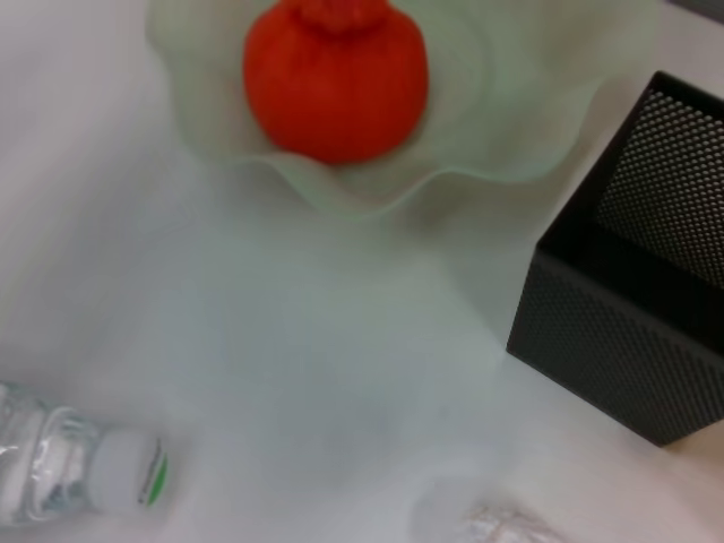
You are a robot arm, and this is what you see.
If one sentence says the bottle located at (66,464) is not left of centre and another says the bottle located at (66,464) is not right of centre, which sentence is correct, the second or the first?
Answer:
The second
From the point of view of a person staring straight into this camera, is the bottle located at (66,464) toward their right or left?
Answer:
Right
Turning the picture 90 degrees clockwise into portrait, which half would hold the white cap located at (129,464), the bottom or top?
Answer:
Top
